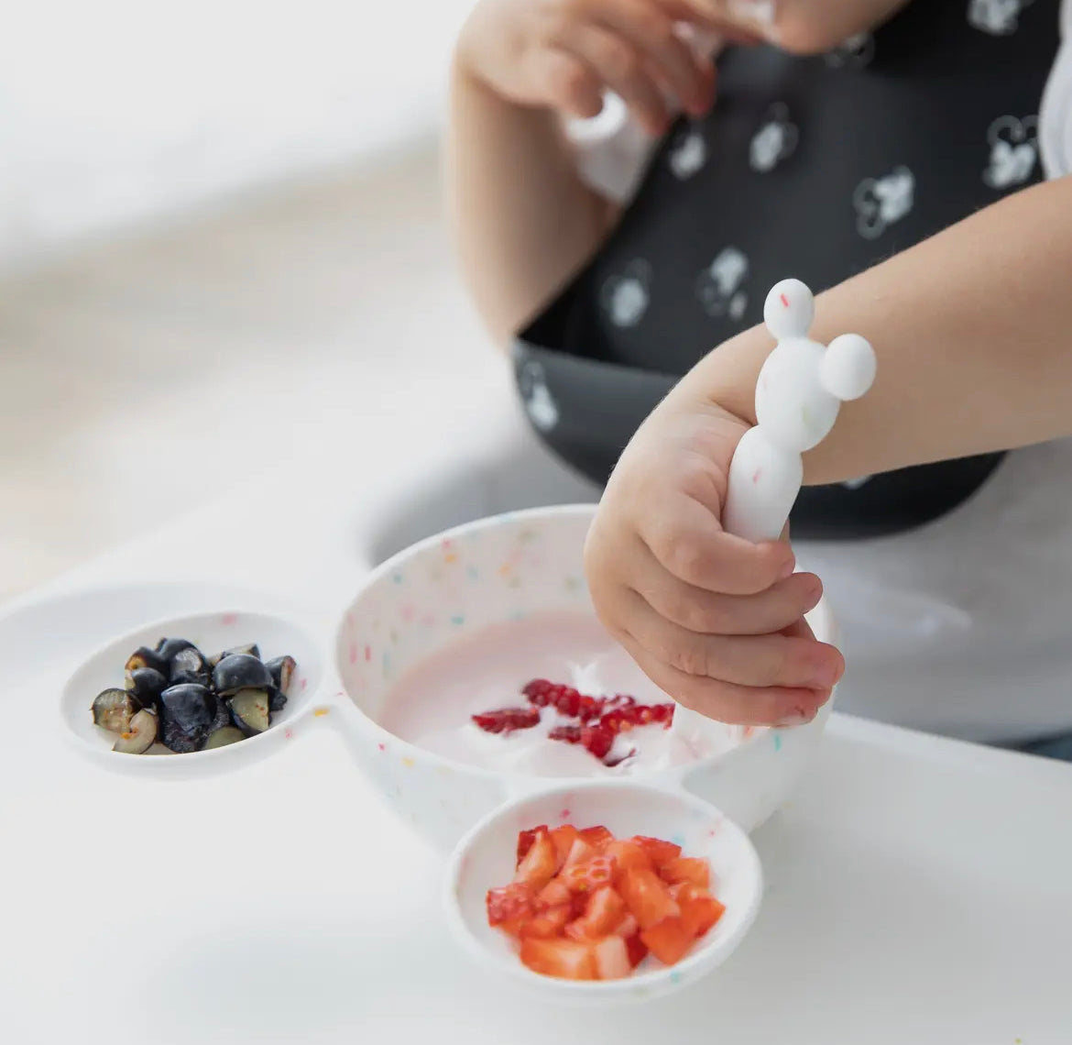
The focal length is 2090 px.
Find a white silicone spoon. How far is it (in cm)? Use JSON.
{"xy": [786, 423], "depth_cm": 44.2}
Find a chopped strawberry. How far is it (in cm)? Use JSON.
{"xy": [559, 958], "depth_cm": 42.4}
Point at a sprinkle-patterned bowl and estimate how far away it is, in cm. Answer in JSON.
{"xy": [486, 599], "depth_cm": 58.7}
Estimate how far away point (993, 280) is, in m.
0.510
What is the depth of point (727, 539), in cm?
45.8
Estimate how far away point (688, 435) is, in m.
0.495
